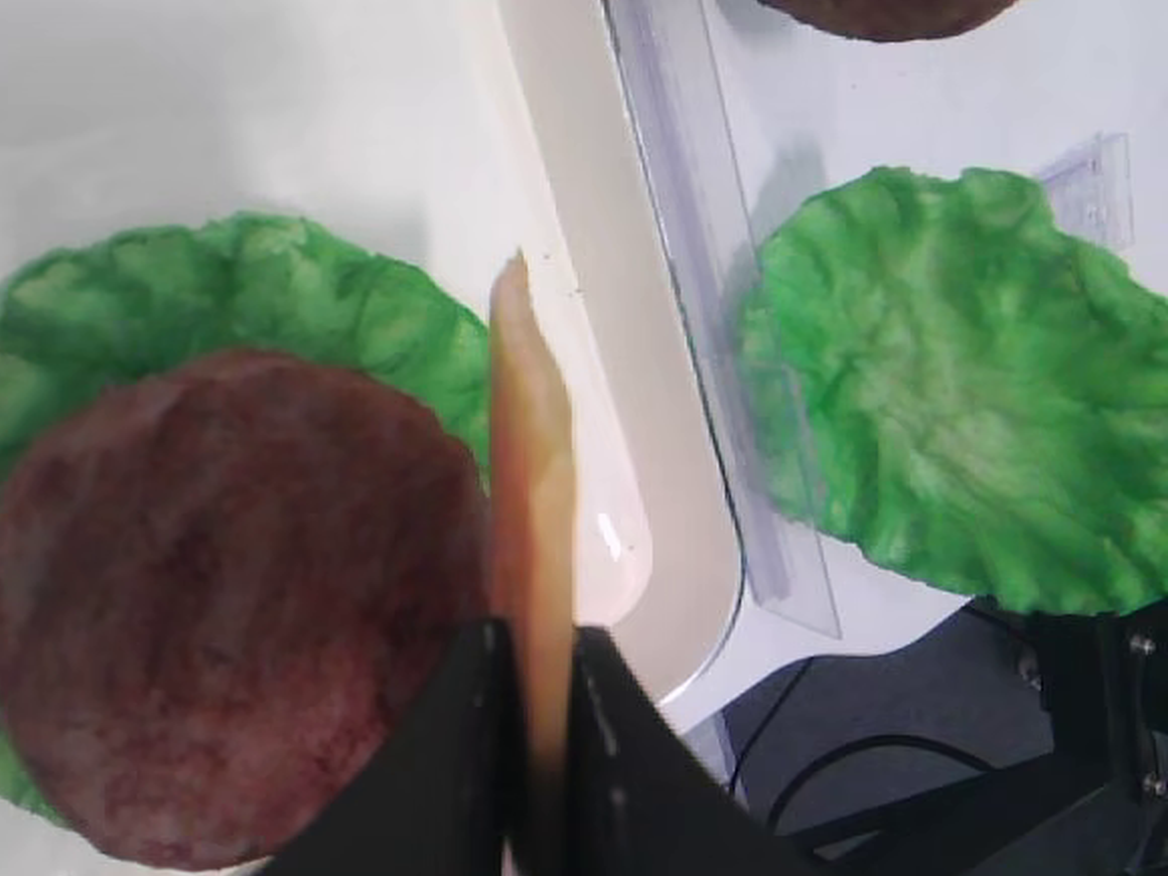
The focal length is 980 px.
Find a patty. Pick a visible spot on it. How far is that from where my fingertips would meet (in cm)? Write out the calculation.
Where the fingertips would meet: at (534, 664), depth ≈ 12.1 cm
Patty: at (234, 556), depth ≈ 15.4 cm
Ahead = object depth - fingertip depth = 15.4 - 12.1 = 3.3 cm
Right of the fingertips ≈ -4.6 cm
Down from the fingertips ≈ -0.9 cm
Total distance = √(ahead² + right² + down²) = √(3.3² + (-4.6)² + (-0.9)²) = 5.7 cm
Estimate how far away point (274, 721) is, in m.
0.161
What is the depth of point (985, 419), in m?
0.230
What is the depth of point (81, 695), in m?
0.150
